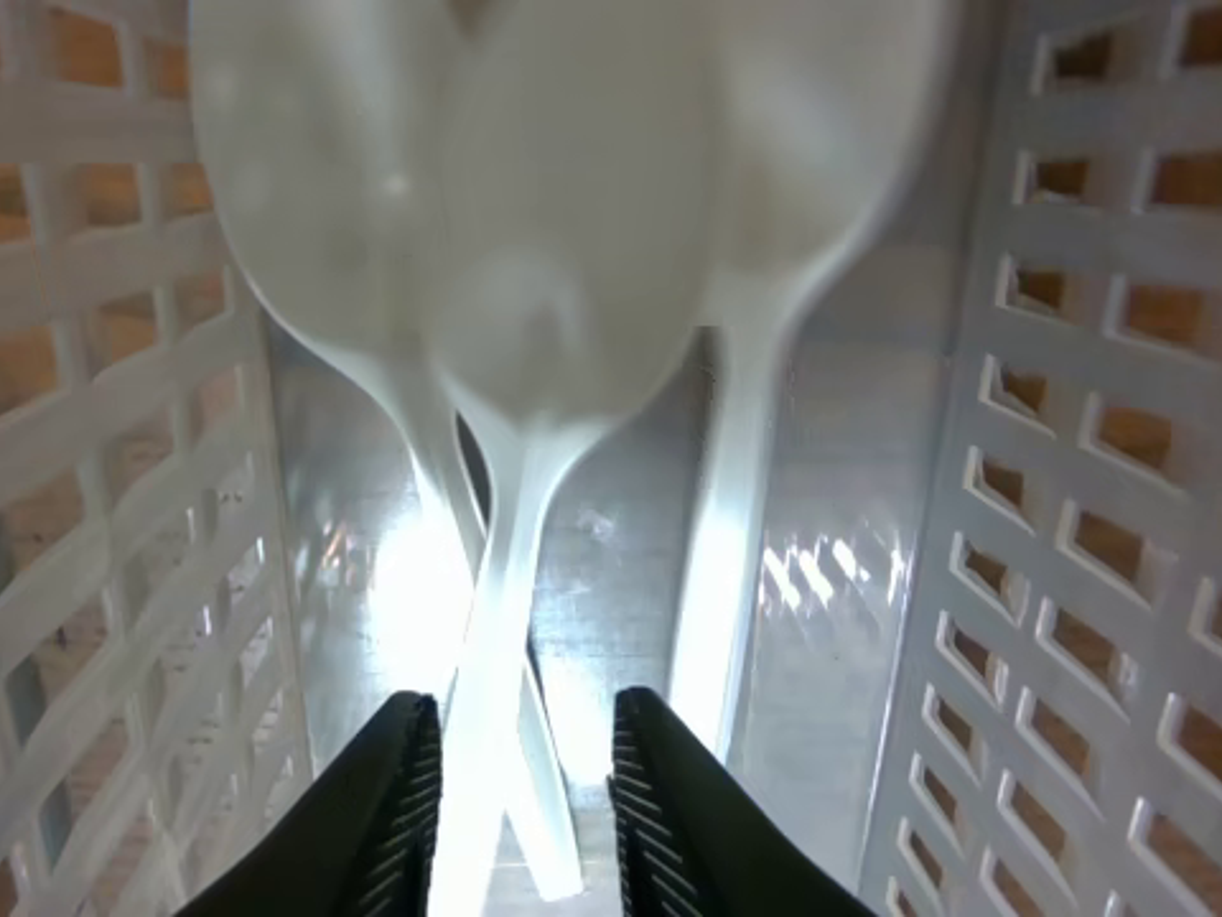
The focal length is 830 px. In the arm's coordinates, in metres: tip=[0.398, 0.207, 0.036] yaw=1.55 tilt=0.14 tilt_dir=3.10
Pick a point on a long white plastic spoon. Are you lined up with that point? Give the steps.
Long white plastic spoon: pixel (833, 64)
Spot straight below the gripper: (511, 585)
Gap right in the image ≈ 0.042 m
Gap up in the image ≈ 0.079 m
Image right, in the arm's axes = (cos(yaw), sin(yaw)) = (cos(1.55), sin(1.55)) = (0.021, 1.000)
Image up, in the arm's axes = (-sin(yaw), cos(yaw)) = (-1.000, 0.021)
Move = gap right * image right + gap up * image up = 0.042 * (0.021, 1.000) + 0.079 * (-1.000, 0.021) = (-0.078, 0.044) m
Goal = tip + move = (0.398, 0.207) + (-0.078, 0.044) = (0.320, 0.251) m
Distance to move = sqrt((-0.078)^2 + 0.044^2) = 0.090 m
Lined up (within 0.02 m)? 0.090 >= 0.02, so no
